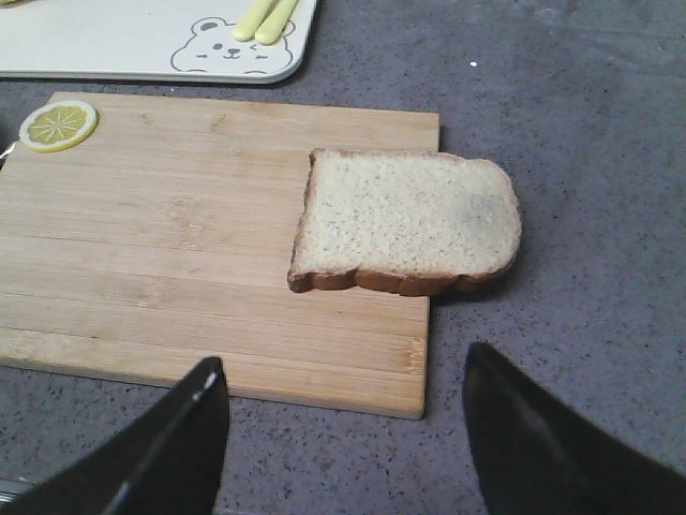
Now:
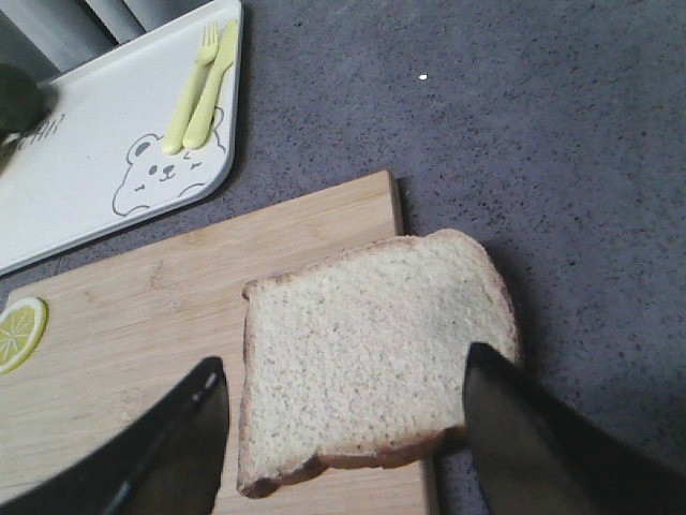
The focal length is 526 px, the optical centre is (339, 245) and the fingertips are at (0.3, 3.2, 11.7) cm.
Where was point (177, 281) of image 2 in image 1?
[238, 134]
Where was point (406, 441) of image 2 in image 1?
[429, 275]
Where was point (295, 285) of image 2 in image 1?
[357, 161]
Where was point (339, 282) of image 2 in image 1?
[394, 169]
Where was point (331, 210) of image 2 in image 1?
[386, 126]
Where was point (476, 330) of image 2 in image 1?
[494, 225]
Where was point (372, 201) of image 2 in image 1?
[422, 130]
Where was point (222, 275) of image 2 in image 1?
[282, 141]
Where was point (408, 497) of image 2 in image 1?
[414, 314]
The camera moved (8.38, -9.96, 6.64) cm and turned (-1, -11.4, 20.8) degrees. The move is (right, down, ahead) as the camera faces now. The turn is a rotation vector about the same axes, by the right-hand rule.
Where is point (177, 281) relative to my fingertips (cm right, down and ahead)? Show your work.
In image 1: (238, 134)
Lens distortion: small
Corrected for the turn = (238, 134) rotated by (1, 11.4, -20.8) degrees = (308, 151)
Shift in x = 308 - 177 = 131 px
Pixels from centre = 308 - 339 = -31 px
Depth = (focal length × move right - pixels from centre × move ahead) / shift = (526 × 8.38 - (-31) × 6.64) / 131 = (4407.88 - (-205.84)) / 131 = 4613.72 / 131 = 35.2 cm
Right of the camera = (x - centre x) × depth / focal length = (177 - 339) × 35.2 / 526 = -10.8 cm
Down from the camera = (y - centre y) × depth / focal length = (281 - 245) × 35.2 / 526 = 2.4 cm
Offset = (right, down, depth) - fingertips = (-10.8, 2.4, 35.2) - (0.3, 3.2, 11.7) = (-11.1, -0.8, 23.5) cm
Is that point where the fingertips would close? no
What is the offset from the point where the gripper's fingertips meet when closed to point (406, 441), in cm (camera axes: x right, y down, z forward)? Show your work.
In image 1: (429, 275)
Lens distortion: small
Corrected for the turn = (429, 275) rotated by (1, 11.4, -20.8) degrees = (543, 212)
Shift in y = 212 - 441 = -229 px
Pixels from centre = 212 - 245 = -33 px
Depth = (focal length × move down - pixels from centre × move ahead) / shift = (526 × (-9.96) - (-33) × 6.64) / (-229) = (-5238.96 - (-219.12)) / (-229) = -5019.84 / (-229) = 21.9 cm
Right of the camera = (x - centre x) × depth / focal length = (406 - 339) × 21.9 / 526 = 2.8 cm
Down from the camera = (y - centre y) × depth / focal length = (441 - 245) × 21.9 / 526 = 8.2 cm
Offset = (right, down, depth) - fingertips = (2.8, 8.2, 21.9) - (0.3, 3.2, 11.7) = (2.5, 5.0, 10.2) cm
Is that point where the fingertips would close? no
